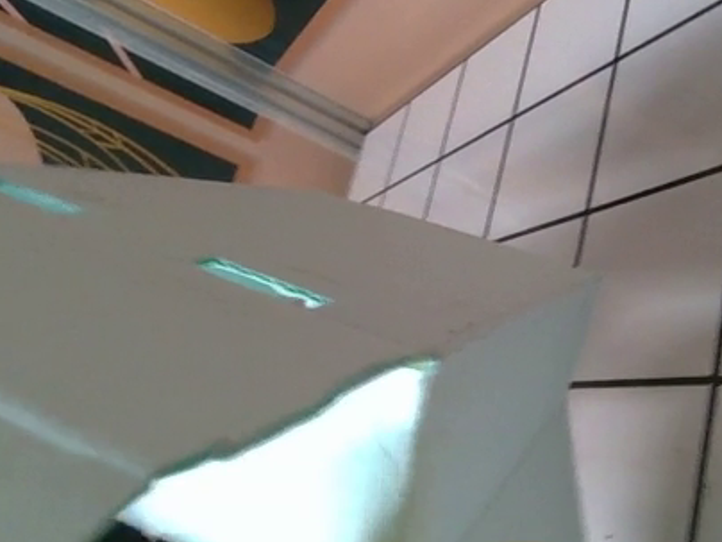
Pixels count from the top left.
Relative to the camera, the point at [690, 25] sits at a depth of 369 mm.
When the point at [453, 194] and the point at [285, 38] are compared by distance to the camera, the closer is the point at [453, 194].
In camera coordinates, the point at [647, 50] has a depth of 394 mm.
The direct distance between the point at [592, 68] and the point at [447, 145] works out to 171 mm.
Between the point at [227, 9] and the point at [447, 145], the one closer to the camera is the point at [447, 145].
